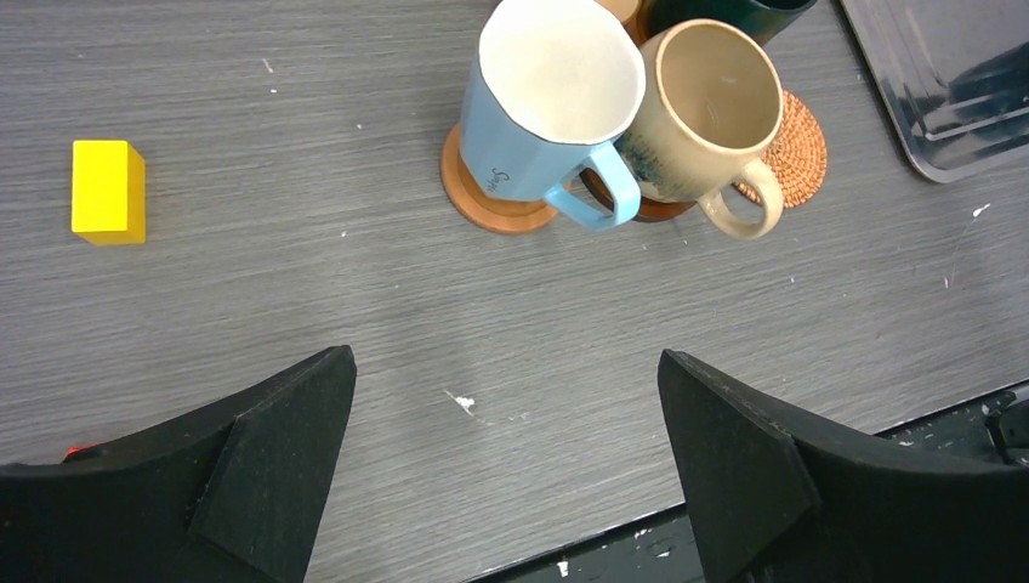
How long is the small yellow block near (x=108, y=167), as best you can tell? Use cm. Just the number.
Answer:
5.4
